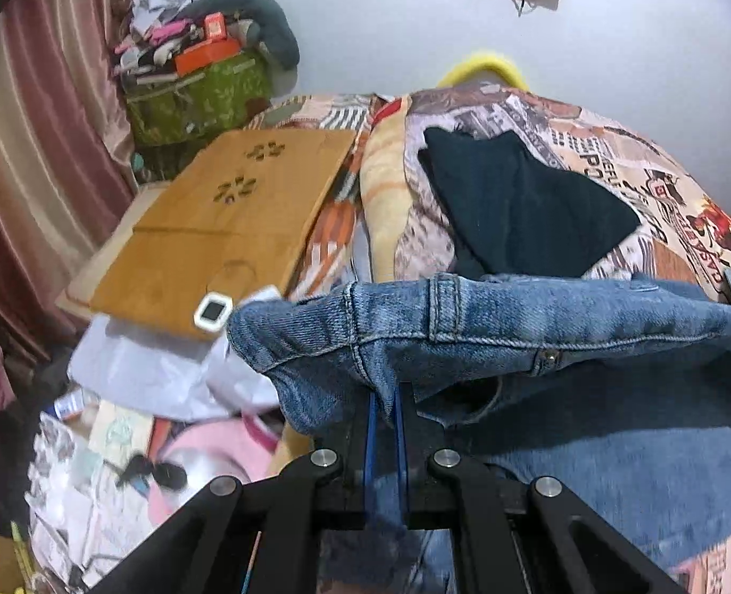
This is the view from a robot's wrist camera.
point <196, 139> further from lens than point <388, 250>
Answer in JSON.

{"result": true}

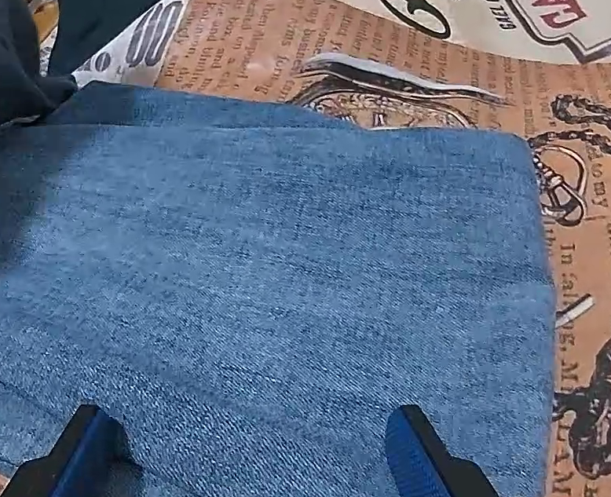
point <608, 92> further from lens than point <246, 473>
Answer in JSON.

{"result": true}

